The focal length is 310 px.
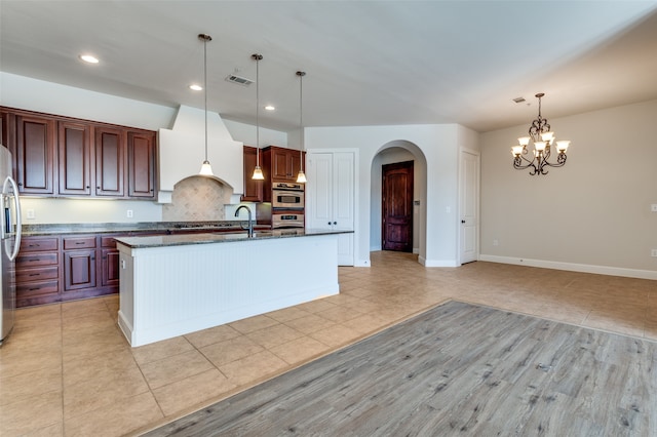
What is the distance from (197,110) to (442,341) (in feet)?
16.0

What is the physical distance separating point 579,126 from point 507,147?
1.21 metres

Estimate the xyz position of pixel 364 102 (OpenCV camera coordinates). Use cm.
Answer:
(58, -185, 486)

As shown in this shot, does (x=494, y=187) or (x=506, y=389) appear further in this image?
(x=494, y=187)

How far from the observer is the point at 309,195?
6301mm

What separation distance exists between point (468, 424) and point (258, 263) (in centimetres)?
241

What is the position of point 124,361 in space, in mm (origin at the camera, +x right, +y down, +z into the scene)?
(-1565, 1100, 2350)

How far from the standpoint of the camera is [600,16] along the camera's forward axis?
2713mm

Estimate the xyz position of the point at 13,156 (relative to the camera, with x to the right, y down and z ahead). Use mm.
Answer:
(-3749, -740, 3645)

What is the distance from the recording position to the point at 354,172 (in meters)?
6.19

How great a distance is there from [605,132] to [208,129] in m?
6.91

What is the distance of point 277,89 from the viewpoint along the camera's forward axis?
4.39 meters

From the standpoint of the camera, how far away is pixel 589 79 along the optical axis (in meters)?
4.06

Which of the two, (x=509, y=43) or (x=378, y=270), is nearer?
(x=509, y=43)

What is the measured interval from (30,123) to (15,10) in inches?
62.8

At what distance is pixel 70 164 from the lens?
4004mm

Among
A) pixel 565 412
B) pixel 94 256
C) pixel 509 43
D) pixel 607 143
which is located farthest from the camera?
pixel 607 143

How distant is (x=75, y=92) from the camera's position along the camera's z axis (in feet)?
14.1

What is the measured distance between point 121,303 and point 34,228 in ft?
6.99

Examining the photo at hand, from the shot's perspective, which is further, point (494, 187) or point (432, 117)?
point (494, 187)

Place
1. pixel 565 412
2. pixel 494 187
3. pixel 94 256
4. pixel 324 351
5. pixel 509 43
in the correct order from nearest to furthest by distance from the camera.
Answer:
pixel 565 412
pixel 324 351
pixel 509 43
pixel 94 256
pixel 494 187

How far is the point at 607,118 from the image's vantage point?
212 inches

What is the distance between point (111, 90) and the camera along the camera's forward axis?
14.4 ft
